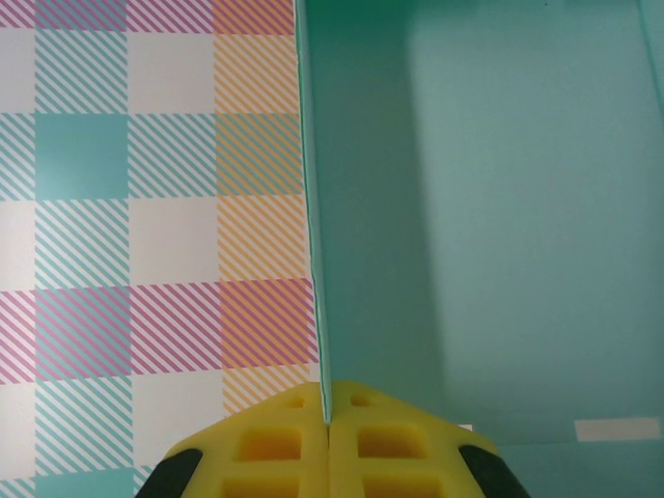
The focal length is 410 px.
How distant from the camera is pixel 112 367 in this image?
396mm

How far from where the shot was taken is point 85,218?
0.40 meters

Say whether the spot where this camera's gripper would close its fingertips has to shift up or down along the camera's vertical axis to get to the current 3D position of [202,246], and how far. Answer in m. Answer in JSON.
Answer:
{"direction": "up", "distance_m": 0.039}

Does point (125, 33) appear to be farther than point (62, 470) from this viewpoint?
Yes

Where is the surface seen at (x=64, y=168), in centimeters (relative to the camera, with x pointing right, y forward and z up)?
(-26.1, 40.4, 8.2)

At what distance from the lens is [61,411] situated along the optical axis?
0.39 meters

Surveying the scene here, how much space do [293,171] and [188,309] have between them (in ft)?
0.58

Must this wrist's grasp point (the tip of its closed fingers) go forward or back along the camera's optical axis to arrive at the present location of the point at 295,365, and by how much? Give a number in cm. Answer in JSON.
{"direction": "forward", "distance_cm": 32.2}

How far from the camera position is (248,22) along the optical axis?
43.6 centimetres

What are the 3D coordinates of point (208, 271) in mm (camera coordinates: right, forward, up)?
(-120, 412, -21)

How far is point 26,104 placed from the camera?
0.40m

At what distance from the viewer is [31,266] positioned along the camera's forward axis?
39.4 cm

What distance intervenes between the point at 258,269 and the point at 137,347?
0.14m

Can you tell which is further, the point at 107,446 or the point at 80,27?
the point at 80,27

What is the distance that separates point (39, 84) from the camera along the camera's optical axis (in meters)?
0.41

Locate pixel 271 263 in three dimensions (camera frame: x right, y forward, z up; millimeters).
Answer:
(-56, 420, -13)

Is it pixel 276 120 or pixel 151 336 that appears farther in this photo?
pixel 276 120

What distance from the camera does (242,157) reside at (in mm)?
424

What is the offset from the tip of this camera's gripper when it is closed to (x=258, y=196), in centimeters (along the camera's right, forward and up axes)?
(-7.1, 33.0, 9.1)

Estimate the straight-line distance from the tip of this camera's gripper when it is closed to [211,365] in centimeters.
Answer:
34.4

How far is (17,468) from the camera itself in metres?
0.38

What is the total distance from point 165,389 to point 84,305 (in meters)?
0.12

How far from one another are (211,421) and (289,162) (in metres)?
0.28

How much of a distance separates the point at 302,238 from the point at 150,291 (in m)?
0.16

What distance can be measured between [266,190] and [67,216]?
0.648ft
